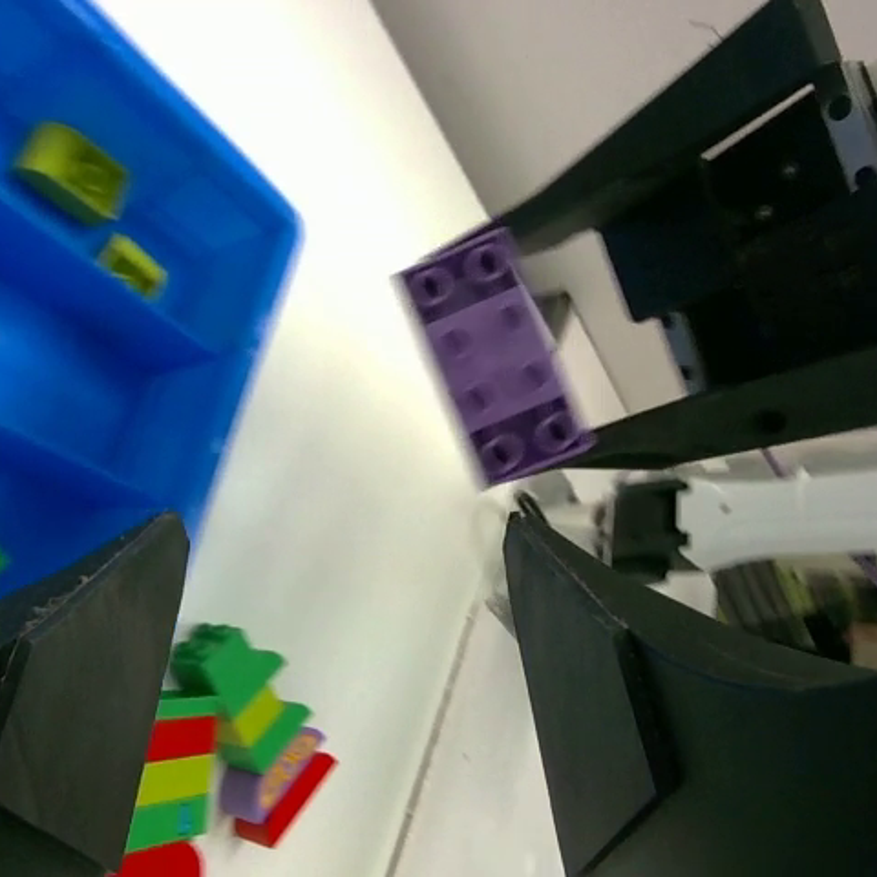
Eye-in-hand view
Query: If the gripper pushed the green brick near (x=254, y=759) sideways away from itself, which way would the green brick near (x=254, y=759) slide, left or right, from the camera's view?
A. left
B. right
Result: A
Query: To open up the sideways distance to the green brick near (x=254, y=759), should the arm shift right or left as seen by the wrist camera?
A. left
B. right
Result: B
